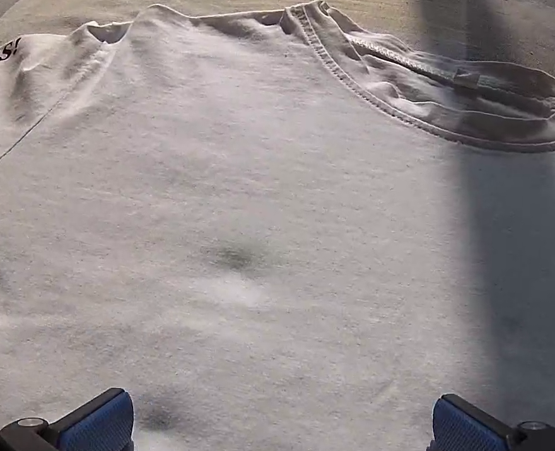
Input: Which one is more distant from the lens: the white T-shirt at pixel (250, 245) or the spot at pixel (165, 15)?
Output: spot at pixel (165, 15)
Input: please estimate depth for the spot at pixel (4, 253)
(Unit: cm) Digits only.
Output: 18.2
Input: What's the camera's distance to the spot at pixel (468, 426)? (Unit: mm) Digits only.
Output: 100
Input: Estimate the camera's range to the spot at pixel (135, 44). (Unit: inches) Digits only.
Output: 10.3
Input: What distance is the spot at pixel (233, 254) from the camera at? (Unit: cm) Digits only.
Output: 18.4
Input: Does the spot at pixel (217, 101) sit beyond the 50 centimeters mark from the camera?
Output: no
